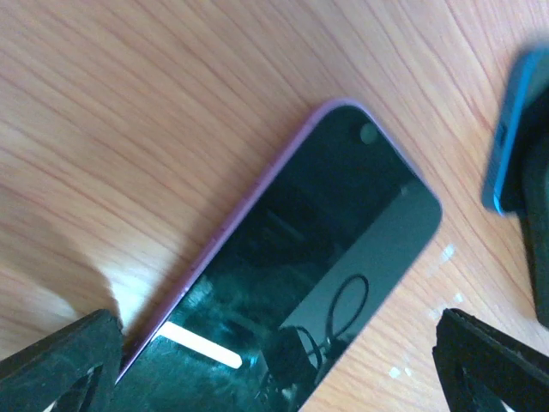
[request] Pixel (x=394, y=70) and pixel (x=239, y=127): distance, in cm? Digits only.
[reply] 6
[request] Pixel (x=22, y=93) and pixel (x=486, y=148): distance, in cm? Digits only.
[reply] 16
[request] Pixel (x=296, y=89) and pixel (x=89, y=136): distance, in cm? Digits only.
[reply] 6
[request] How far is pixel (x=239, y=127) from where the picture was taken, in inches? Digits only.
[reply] 4
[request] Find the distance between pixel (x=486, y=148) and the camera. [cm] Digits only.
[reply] 14
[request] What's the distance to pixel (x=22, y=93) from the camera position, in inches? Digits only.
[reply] 3
